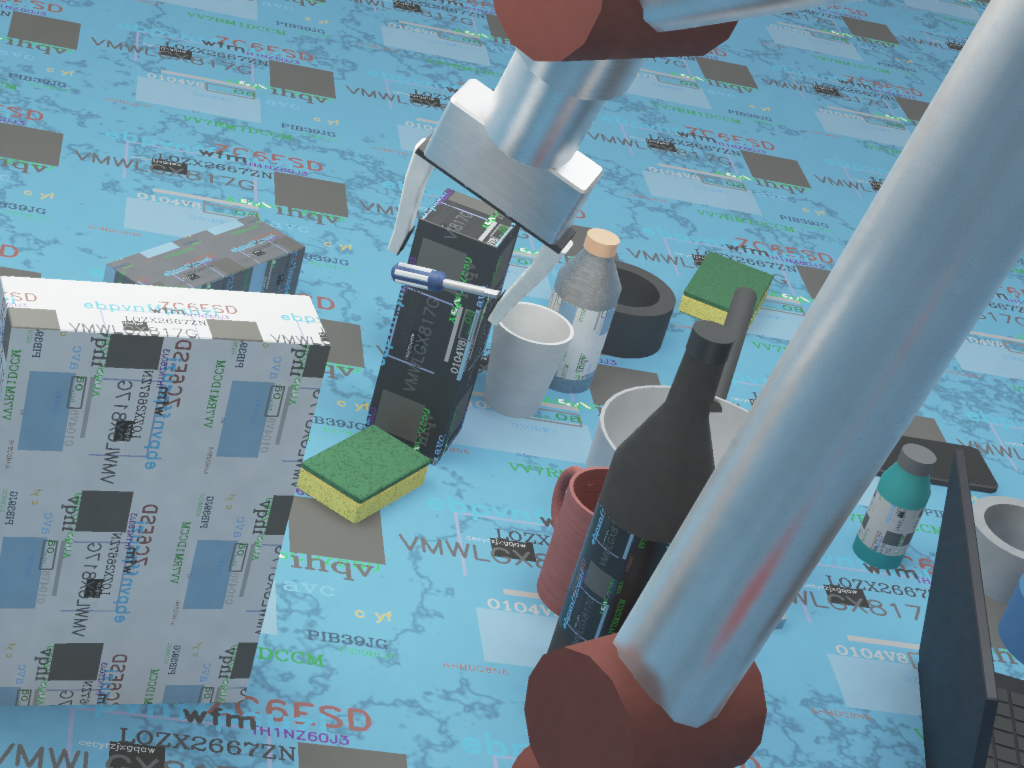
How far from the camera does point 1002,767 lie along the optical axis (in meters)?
1.54

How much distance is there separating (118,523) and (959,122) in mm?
583

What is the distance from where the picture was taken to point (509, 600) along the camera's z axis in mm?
1579

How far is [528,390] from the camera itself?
1795 millimetres

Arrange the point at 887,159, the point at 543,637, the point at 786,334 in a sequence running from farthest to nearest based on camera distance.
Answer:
the point at 887,159, the point at 786,334, the point at 543,637

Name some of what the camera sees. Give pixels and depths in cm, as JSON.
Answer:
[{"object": "screwdriver", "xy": [434, 280], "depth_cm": 142.6}, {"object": "box", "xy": [442, 325], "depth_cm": 165.3}]

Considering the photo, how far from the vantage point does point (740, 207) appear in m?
2.34

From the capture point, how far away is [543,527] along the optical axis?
5.501 feet

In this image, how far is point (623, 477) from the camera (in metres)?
1.42

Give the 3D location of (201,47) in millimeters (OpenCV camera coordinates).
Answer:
(-355, -385, 2333)

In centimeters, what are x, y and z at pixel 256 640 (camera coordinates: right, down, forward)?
(-17.2, 17.2, 137.1)

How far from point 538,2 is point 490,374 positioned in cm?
65.4

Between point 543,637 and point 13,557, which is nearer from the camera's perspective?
point 13,557

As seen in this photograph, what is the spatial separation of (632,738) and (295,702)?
280mm

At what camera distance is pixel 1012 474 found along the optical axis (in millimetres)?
1960

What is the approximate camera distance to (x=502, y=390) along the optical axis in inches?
70.81

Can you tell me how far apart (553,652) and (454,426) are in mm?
464

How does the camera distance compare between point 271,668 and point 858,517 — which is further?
point 858,517
